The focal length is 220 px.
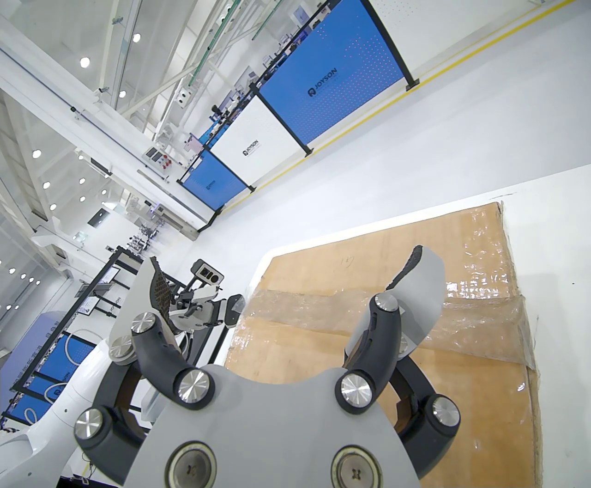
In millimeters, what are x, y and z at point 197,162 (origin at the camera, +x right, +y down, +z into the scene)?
(-1595, -1415, 4115)

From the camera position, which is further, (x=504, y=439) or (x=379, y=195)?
(x=379, y=195)

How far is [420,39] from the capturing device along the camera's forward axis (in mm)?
1896

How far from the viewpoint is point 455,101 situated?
1570mm

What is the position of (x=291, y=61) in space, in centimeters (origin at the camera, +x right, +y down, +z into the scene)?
(9.0, -197.4, 237.5)

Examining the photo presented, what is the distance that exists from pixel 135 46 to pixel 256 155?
4.133m

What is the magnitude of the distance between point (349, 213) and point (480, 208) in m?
1.558

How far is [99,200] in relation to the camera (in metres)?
5.503

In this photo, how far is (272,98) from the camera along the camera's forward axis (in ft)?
9.065

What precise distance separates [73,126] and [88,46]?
1.782m

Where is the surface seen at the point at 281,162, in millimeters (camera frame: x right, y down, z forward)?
(-42, -1210, 3523)

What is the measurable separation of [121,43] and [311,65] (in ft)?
14.981

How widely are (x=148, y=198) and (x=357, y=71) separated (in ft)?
14.831

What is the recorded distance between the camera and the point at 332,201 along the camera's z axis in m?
1.988

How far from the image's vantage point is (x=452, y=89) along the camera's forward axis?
1.673 m

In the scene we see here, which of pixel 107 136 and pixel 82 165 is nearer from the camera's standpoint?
pixel 107 136

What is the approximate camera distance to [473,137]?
49.79 inches

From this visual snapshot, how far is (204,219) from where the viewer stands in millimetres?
5018

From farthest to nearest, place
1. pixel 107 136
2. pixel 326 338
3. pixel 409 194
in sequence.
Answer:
pixel 107 136, pixel 409 194, pixel 326 338

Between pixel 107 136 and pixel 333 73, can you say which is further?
pixel 107 136

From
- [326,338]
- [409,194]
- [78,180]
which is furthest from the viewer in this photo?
[78,180]

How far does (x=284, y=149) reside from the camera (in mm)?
3311

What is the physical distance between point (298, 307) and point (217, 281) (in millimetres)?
258
